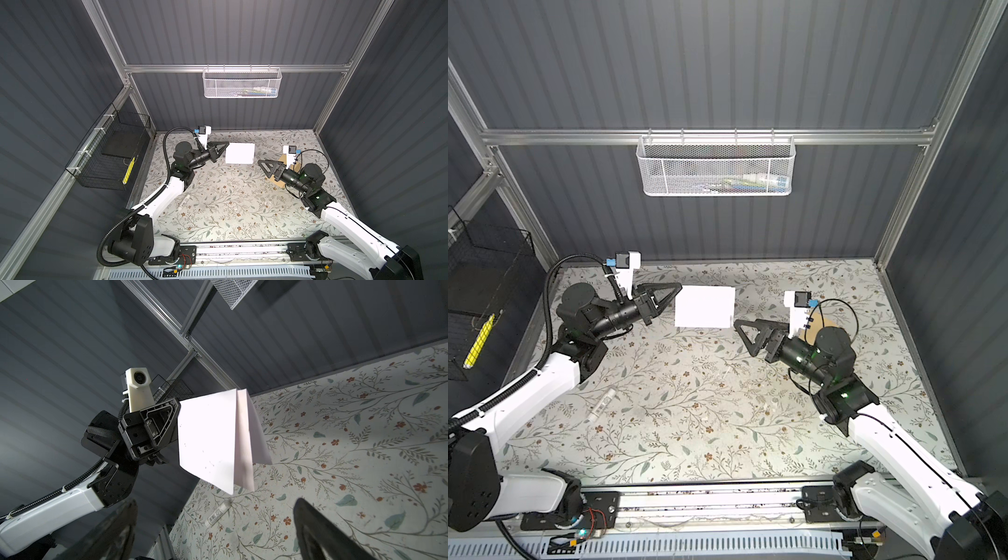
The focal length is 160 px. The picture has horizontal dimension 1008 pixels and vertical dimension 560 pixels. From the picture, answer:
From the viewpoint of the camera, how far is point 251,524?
15.80 inches

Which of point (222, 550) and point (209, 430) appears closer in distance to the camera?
point (209, 430)

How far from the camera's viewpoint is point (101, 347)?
65.4cm

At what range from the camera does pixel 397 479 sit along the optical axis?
255 millimetres

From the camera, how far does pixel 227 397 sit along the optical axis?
15.4 cm

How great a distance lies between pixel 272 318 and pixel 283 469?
1.458 feet

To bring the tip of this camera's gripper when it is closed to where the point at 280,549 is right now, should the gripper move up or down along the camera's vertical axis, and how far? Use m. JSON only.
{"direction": "down", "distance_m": 0.204}

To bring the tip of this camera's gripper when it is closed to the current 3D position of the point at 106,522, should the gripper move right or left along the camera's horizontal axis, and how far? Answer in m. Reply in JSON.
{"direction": "left", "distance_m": 0.050}

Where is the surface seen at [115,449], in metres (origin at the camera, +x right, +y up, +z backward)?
(-0.190, -0.059, -0.298)

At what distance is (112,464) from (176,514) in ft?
1.88

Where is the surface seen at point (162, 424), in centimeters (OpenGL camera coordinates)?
(-8.7, -1.2, -25.6)

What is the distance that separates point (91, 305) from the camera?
0.65 m

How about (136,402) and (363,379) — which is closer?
(136,402)

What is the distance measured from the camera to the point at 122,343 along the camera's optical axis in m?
0.69

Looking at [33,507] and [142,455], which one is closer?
[142,455]

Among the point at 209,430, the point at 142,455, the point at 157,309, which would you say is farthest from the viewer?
the point at 157,309

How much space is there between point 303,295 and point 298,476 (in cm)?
44.6

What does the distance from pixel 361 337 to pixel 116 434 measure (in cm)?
63.7

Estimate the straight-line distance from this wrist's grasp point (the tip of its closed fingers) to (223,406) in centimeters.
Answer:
8.7

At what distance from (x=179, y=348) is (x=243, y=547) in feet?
2.63

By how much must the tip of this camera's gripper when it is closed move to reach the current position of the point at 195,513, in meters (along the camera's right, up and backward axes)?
(-0.075, -0.299, -0.505)

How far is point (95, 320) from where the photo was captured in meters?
0.65

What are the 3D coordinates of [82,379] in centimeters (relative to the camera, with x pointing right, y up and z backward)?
(-52.4, 13.6, -61.9)

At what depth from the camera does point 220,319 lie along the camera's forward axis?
2.068ft

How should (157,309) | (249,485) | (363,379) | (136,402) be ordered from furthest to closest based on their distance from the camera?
(157,309), (363,379), (136,402), (249,485)

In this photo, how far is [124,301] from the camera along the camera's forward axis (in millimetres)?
706

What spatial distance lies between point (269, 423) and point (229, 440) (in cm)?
48.1
